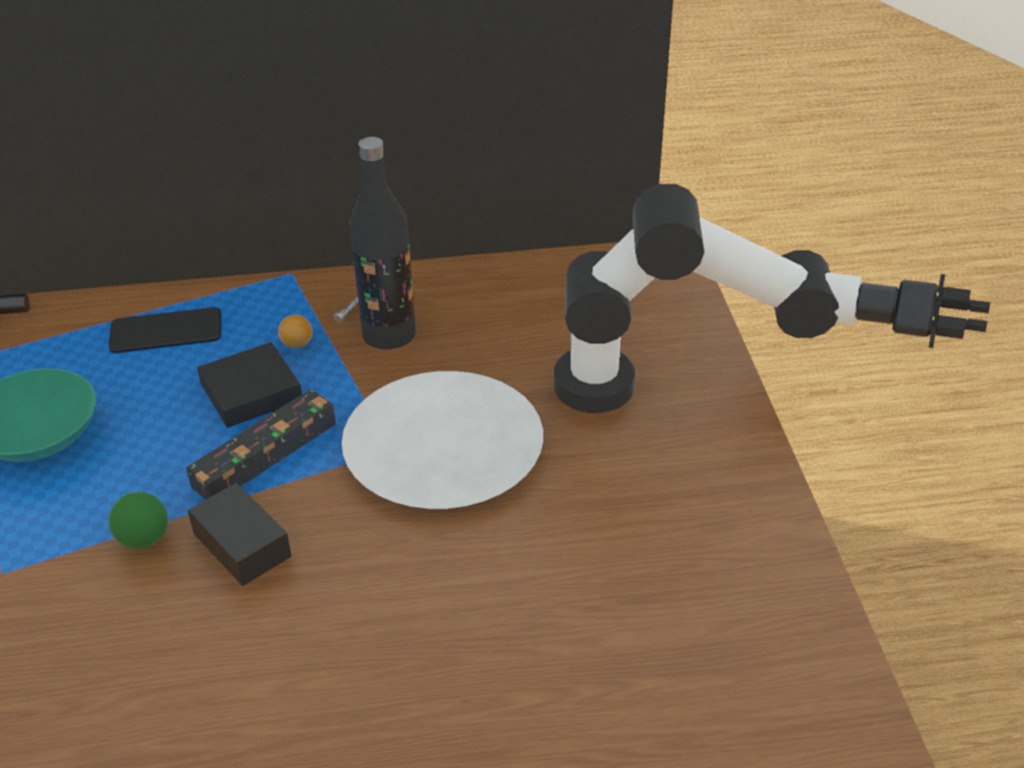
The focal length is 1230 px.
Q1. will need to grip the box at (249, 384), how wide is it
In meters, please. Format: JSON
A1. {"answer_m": 0.11}

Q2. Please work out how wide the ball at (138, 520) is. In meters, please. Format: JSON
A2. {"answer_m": 0.06}

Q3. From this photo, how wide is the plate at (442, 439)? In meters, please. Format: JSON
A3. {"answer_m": 0.25}

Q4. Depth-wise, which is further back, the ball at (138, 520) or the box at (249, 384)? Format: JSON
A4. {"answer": "box"}

